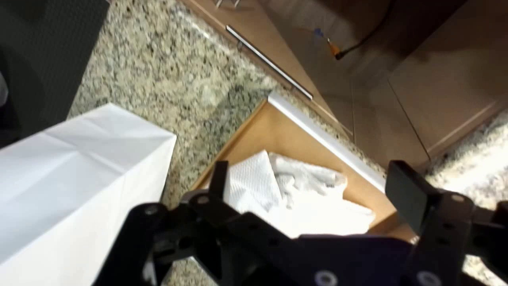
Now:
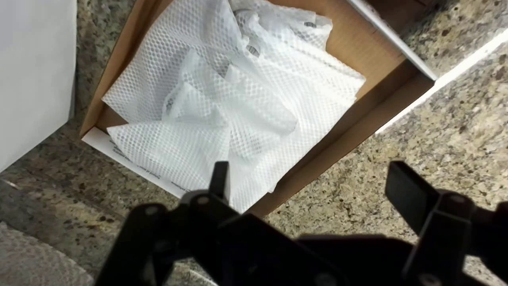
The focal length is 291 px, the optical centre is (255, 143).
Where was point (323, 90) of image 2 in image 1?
[341, 224]
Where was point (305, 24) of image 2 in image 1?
[326, 185]
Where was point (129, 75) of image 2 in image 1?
hidden
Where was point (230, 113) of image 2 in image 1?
hidden
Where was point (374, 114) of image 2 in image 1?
hidden
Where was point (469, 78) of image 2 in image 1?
hidden
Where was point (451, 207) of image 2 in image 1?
on the gripper
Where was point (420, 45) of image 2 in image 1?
hidden
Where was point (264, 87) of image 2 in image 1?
[297, 222]
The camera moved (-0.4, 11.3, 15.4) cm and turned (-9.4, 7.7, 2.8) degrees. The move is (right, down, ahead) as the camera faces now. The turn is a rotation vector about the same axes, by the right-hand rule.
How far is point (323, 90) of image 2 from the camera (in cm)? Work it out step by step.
Match in image 1: (341, 224)
Lens distortion: small
Corrected for the turn = (341, 224) rotated by (9.4, -7.7, -2.8) degrees = (300, 170)
Parallax in y = 170 - 90 = 80 px
Pixels from centre = 170 - 143 = 27 px
Depth = (focal length · move down - pixels from centre · move ahead) / parallax = (291 · 11.3 - 27 · 15.4) / 80 = (3288.3 - 415.8) / 80 = 2872.5 / 80 = 35.9 cm
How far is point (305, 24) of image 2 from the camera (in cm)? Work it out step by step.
Match in image 1: (326, 185)
Lens distortion: small
Corrected for the turn = (326, 185) rotated by (9.4, -7.7, -2.8) degrees = (286, 134)
Parallax in y = 134 - 24 = 110 px
Pixels from centre = 134 - 143 = -9 px
Depth = (focal length · move down - pixels from centre · move ahead) / parallax = (291 · 11.3 - (-9) · 15.4) / 110 = (3288.3 - (-138.6)) / 110 = 3426.9 / 110 = 31.2 cm
